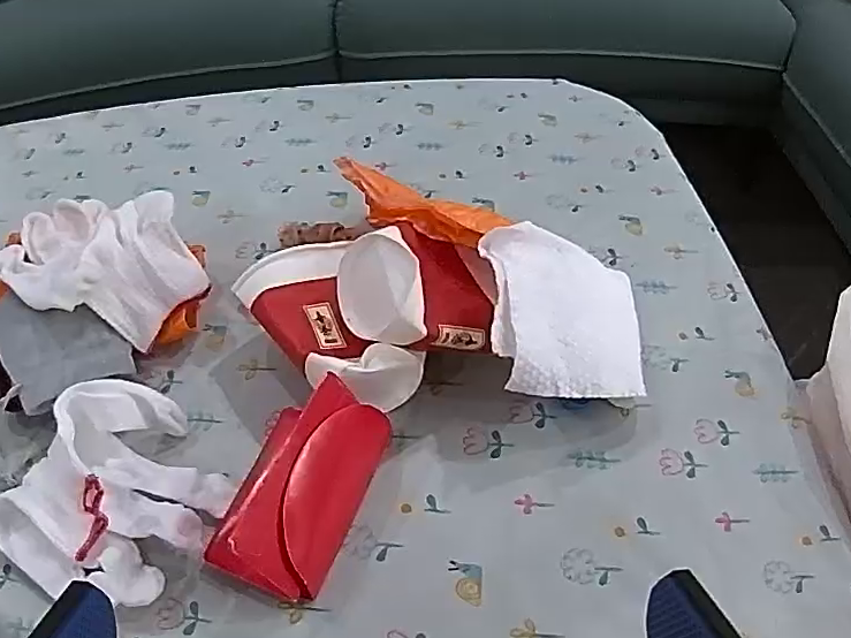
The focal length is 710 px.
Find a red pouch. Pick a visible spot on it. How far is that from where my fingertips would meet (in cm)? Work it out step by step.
Where the fingertips would meet: at (374, 566), depth ≈ 13.1 cm
Red pouch: at (293, 513), depth ≈ 28.2 cm
Forward = object depth - fingertip depth = 28.2 - 13.1 = 15.1 cm
Right of the fingertips ≈ -3.3 cm
Down from the fingertips ≈ 1.8 cm
Total distance = sqrt(forward^2 + right^2 + down^2) = sqrt(15.1^2 + (-3.3)^2 + 1.8^2) = 15.6 cm
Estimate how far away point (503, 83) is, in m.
0.562
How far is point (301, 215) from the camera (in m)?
0.452
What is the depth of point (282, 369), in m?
0.371
